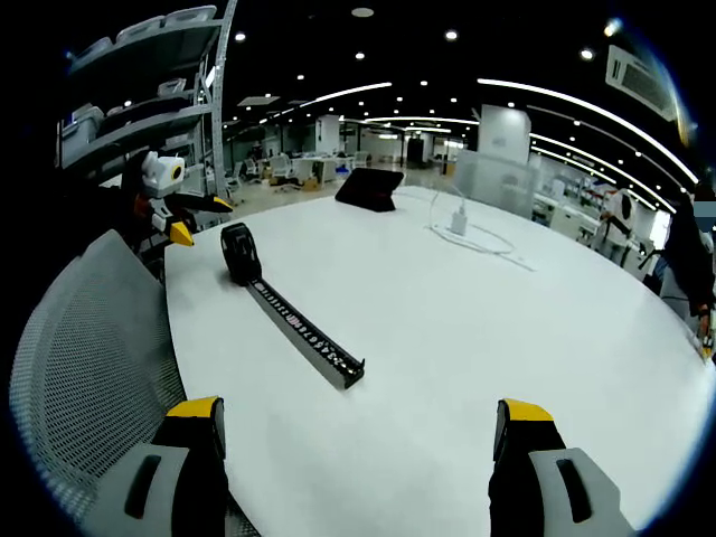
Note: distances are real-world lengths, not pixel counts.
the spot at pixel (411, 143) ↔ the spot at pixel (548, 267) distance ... 5781 millimetres
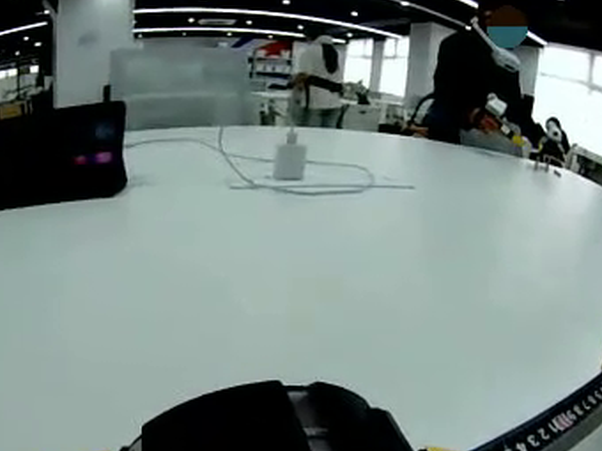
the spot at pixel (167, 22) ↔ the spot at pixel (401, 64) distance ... 4127 millimetres
